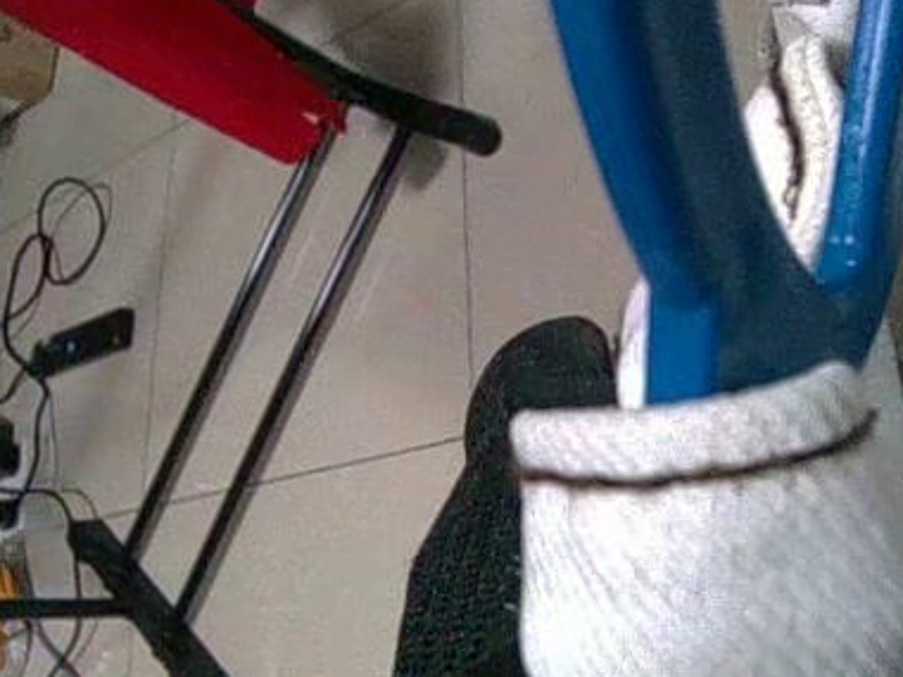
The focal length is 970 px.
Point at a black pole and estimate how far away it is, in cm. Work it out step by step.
Location: (381, 184)
Endpoints: (180, 615), (407, 131)
Size in the image = √((407 - 180)² + (615 - 131)²) = 535 px
True size ≈ 58.0 cm
Distance = focal length × true size / size in the image = 970 × 58.0 / 535 = 105.2 cm
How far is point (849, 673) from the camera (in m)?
0.061
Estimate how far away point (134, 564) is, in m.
1.121
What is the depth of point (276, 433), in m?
1.050
